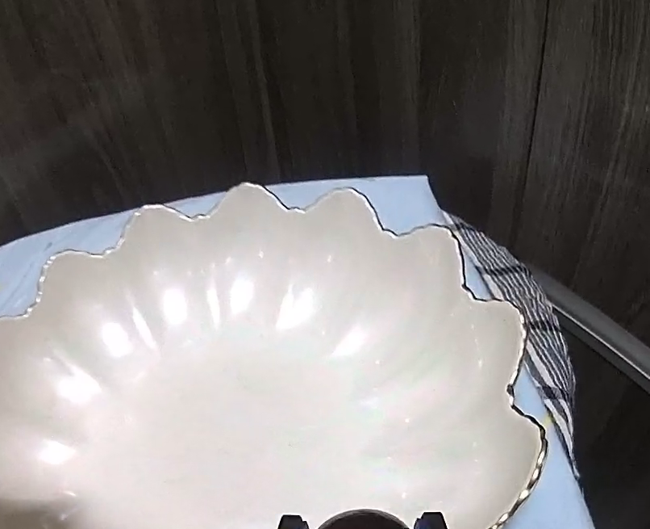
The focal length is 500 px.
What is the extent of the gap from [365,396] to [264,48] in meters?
0.49

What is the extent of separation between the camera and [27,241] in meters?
0.43

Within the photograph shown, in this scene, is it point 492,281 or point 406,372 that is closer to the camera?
point 406,372

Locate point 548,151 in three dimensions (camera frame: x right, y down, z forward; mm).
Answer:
(154, -88, 325)

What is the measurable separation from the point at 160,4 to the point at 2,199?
26.9cm

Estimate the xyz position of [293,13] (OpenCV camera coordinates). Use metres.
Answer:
(-0.037, -0.280, 0.497)

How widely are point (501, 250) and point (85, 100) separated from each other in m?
0.45

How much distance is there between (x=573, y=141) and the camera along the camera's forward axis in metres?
0.30

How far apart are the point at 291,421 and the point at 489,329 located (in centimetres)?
10.6

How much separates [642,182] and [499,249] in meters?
0.11

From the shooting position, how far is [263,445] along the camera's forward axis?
8.90 inches

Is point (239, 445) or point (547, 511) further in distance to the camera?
point (239, 445)

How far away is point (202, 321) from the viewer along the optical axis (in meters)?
0.29

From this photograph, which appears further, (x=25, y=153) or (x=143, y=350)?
(x=25, y=153)

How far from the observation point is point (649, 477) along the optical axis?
33.7cm

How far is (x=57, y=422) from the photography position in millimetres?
242

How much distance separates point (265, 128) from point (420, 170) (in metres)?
0.27

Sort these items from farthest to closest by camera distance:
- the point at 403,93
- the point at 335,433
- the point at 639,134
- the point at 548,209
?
the point at 403,93, the point at 548,209, the point at 639,134, the point at 335,433

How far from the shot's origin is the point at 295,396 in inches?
9.71

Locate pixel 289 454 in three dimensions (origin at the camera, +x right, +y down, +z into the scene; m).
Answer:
(-0.018, 0.088, 0.221)

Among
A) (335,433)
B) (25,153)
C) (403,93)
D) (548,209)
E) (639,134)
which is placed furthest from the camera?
(25,153)

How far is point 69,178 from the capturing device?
0.52 meters

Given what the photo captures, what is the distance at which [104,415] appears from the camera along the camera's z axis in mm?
251
